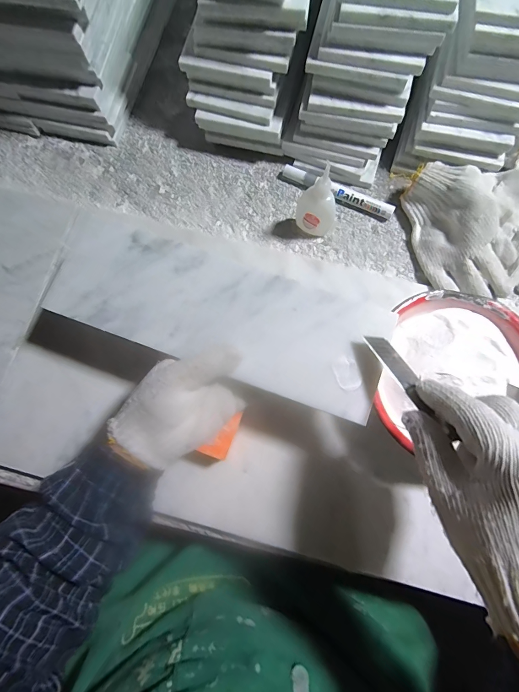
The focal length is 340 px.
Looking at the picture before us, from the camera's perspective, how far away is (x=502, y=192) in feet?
1.288

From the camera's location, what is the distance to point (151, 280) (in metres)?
0.313

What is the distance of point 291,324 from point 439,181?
0.806 ft

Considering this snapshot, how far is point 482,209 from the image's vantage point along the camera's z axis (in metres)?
0.349

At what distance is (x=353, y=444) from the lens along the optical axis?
0.341m

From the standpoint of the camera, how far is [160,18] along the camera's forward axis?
1.578 ft

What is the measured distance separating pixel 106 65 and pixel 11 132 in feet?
0.558

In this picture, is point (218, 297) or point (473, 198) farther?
point (473, 198)

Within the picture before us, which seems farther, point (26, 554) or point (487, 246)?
point (487, 246)

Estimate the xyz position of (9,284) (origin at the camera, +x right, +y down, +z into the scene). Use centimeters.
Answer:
(-29.0, -7.1, 39.4)

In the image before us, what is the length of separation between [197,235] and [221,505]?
0.295 metres

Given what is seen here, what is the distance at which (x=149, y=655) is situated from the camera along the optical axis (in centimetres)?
32.3

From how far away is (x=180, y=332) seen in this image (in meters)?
0.301

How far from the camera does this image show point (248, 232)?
41.6 centimetres

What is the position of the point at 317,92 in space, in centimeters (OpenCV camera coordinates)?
(6.3, -27.2, 36.6)

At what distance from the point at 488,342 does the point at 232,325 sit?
0.251 m

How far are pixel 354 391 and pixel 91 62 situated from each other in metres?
0.441

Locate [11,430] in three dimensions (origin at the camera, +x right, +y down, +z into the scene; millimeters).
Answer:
(-257, 88, 353)

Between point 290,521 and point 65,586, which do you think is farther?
point 290,521

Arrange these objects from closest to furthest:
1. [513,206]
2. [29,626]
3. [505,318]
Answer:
[29,626] < [505,318] < [513,206]

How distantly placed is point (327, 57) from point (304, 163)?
0.109 meters

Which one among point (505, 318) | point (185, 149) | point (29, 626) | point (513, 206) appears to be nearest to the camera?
point (29, 626)

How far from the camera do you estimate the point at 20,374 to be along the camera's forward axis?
14.42 inches
